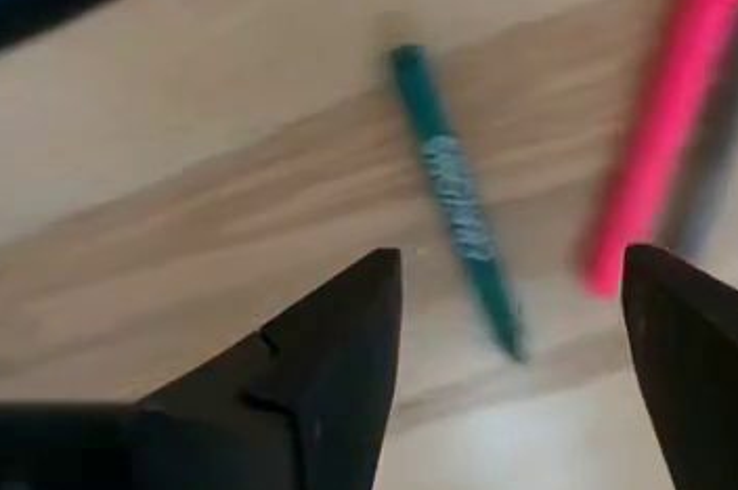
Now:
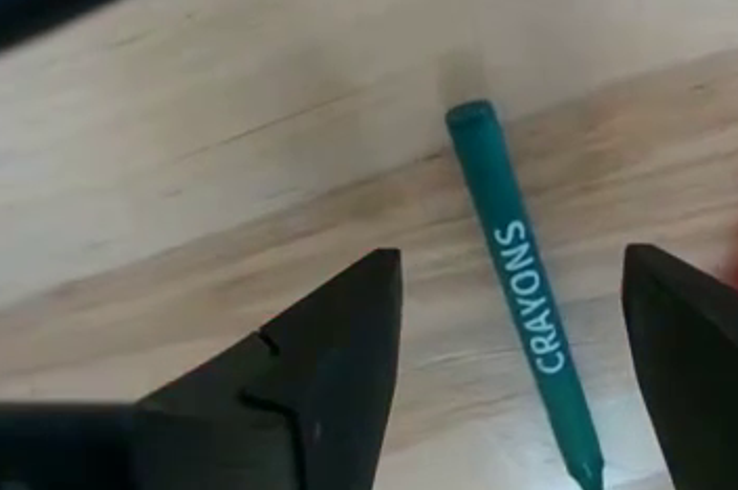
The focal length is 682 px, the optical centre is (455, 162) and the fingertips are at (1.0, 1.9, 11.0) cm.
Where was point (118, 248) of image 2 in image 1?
[123, 180]
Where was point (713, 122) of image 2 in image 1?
[590, 55]
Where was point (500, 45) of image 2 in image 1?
[426, 0]
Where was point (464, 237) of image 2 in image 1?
[402, 156]
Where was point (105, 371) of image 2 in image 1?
[115, 286]
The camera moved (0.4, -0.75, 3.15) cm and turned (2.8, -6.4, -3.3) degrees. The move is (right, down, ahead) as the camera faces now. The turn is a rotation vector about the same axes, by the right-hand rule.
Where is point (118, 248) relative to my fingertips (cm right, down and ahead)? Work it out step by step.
Match in image 1: (123, 180)
Lens distortion: small
With the camera's turn undone = (123, 180) rotated by (-2.8, 6.4, 3.3) degrees = (211, 196)
Shift in x = 211 - 118 = 93 px
Pixels from centre = 211 - 455 = -244 px
Depth = (focal length * move right - pixels from centre * move ahead) / shift = (682 * 0.4 - (-244) * 3.15) / 93 = (272.8 - (-768.6)) / 93 = 1041.4 / 93 = 11.2 cm
Right of the camera = (x - centre x) * depth / focal length = (118 - 455) * 11.2 / 682 = -5.5 cm
Down from the camera = (y - centre y) * depth / focal length = (248 - 162) * 11.2 / 682 = 1.4 cm
From the fingertips = (right, down, depth) - fingertips = (-5.5, 1.4, 11.2) - (1.0, 1.9, 11.0) = (-6.5, -0.5, 0.2) cm
Between the fingers? no
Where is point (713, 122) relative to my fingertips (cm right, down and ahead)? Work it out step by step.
Match in image 1: (590, 55)
Lens distortion: small
With the camera's turn undone = (590, 55) rotated by (-2.8, 6.4, 3.3) degrees = (675, 97)
Shift in x = 675 - 713 = -38 px
Pixels from centre = 675 - 455 = 220 px
Depth = (focal length * move right - pixels from centre * move ahead) / shift = (682 * 0.4 - 220 * 3.15) / (-38) = (272.8 - 693) / (-38) = -420.2 / (-38) = 11.1 cm
Right of the camera = (x - centre x) * depth / focal length = (713 - 455) * 11.1 / 682 = 4.2 cm
Down from the camera = (y - centre y) * depth / focal length = (122 - 162) * 11.1 / 682 = -0.7 cm
From the fingertips = (right, down, depth) - fingertips = (4.2, -0.7, 11.1) - (1.0, 1.9, 11.0) = (3.2, -2.6, 0.1) cm
Between the fingers? no
